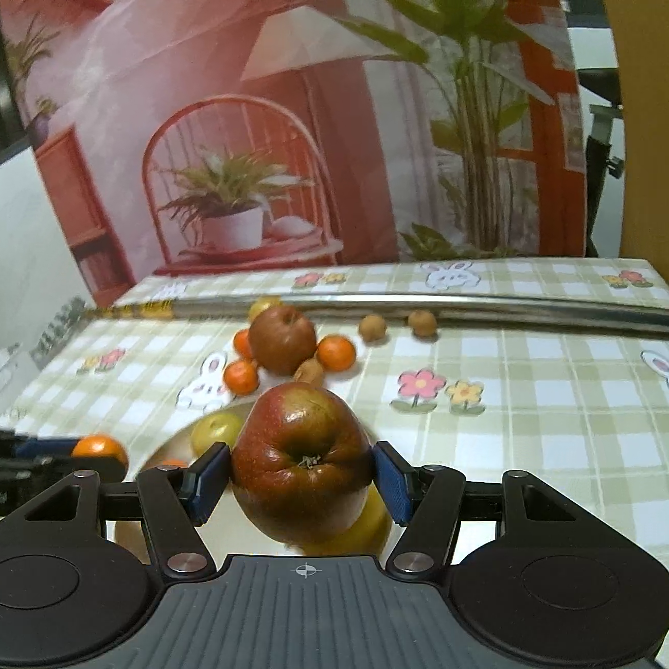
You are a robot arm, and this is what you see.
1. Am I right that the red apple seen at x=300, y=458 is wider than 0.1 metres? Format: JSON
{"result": false}
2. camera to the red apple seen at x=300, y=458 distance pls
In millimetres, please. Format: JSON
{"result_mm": 128}
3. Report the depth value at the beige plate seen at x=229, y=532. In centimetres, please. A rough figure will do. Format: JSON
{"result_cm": 24}
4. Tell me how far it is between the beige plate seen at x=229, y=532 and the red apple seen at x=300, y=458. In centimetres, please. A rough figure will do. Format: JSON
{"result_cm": 15}
